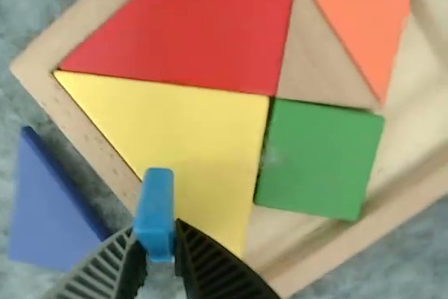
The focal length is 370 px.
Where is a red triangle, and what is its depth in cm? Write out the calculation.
Position in the image: (219, 39)
Edge pixels: (106, 21), (284, 43)
Size in pixels = sqrt((284 - 106)^2 + (43 - 21)^2) = 179 px
Real size: about 5.5 cm
Depth = focal length * real size / size in pixels = 370 * 5.5 / 179 = 11.4 cm
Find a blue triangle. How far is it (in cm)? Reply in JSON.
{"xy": [56, 230], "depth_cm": 13.0}
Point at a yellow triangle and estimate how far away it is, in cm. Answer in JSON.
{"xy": [202, 133], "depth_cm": 12.0}
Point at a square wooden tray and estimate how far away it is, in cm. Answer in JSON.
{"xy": [291, 247], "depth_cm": 13.6}
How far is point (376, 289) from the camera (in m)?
0.143
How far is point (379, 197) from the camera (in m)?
0.130
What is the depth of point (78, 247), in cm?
13.1
